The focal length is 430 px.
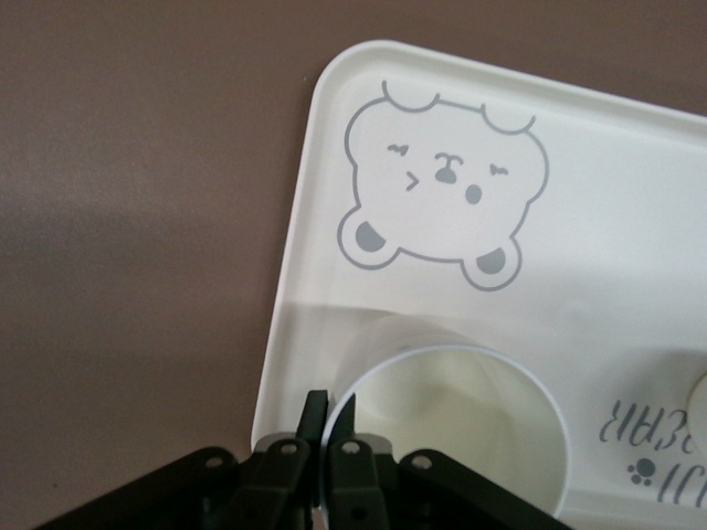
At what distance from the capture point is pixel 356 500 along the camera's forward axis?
0.300ft

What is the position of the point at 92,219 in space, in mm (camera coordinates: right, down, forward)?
(-124, -24, 199)

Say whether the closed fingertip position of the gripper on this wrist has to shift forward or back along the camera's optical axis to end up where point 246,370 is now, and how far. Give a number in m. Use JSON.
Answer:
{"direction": "forward", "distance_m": 0.046}

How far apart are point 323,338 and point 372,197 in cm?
7.3

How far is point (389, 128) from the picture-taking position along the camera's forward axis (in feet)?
0.675

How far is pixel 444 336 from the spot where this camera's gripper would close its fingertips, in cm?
6.0

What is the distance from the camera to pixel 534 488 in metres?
0.147

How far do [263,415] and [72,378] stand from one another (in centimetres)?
9.4

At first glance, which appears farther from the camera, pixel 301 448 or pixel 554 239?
pixel 554 239

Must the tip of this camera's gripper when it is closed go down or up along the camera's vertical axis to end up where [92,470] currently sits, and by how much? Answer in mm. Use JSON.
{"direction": "down", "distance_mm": 35}

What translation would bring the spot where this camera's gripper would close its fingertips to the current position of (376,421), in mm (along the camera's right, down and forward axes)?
(19, 10, 40)

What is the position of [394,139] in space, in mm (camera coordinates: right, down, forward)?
(18, -63, 206)

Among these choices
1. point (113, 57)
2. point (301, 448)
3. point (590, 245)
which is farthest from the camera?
point (590, 245)

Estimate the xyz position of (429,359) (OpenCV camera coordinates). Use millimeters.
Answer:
(34, 42, 201)

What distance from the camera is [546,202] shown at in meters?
0.216

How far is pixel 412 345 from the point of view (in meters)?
0.143

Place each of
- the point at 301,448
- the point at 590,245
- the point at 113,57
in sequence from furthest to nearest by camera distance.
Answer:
the point at 590,245, the point at 113,57, the point at 301,448

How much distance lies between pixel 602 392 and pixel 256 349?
182 mm

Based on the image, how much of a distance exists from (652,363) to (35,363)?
1.022ft

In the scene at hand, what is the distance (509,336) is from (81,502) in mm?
227

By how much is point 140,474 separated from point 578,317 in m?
0.234

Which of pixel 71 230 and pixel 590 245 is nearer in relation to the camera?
pixel 71 230

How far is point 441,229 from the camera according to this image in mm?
212

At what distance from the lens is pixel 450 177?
8.28 inches

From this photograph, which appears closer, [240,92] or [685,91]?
[240,92]

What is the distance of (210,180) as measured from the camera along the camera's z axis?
203mm

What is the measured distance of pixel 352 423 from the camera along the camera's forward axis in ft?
0.455
